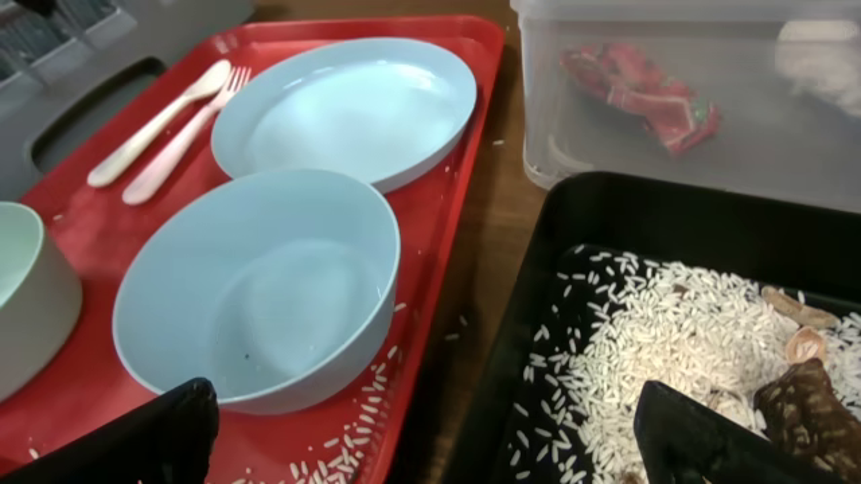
Question: Which one, up or down in the camera frame, makes the tool point straight at the plate at (357, 109)?
A) up
B) down
Answer: A

Question: How much lateral travel brings the tool tip in line with the plate at (357, 109)?
A) 5.4 cm left
B) 5.4 cm right
Answer: A

Question: I need the approach-axis distance from the fingertips to the plate at (357, 109).
A) 69.9 cm
B) 26.9 cm
C) 16.7 cm
D) 43.3 cm
Answer: B

